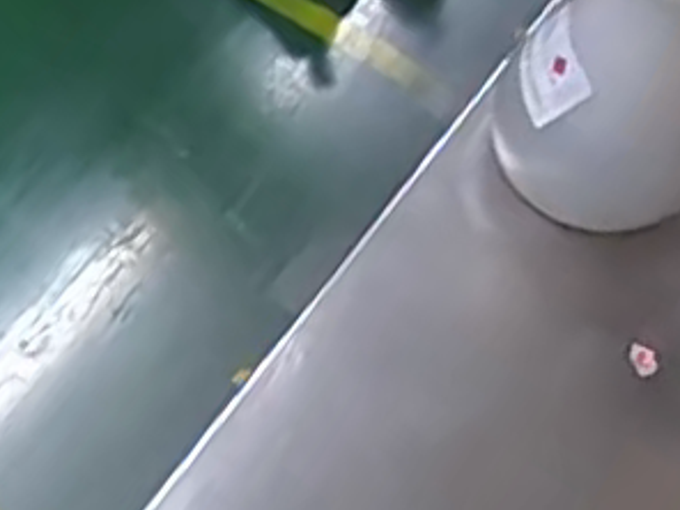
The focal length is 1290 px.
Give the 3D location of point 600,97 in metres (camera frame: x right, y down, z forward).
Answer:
(0.120, -0.074, 0.618)

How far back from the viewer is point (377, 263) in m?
0.649

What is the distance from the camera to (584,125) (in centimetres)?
63.4

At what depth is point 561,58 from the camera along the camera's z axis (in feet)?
2.033

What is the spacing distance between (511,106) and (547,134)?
26 mm

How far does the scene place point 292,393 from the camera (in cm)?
61.2

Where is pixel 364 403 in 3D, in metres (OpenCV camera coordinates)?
(0.011, 0.070, 0.626)

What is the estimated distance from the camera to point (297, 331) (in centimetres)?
62.3

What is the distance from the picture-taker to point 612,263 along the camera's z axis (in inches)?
26.74

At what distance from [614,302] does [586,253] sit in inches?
1.11

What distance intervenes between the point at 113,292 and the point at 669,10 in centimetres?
29.6

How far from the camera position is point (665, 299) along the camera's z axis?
0.681 meters

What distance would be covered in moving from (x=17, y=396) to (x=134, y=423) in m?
0.059

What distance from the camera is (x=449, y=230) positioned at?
0.673m

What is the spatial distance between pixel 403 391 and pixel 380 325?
3.4 centimetres

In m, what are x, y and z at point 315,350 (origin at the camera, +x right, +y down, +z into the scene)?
(-0.012, 0.045, 0.623)

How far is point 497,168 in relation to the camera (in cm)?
68.0
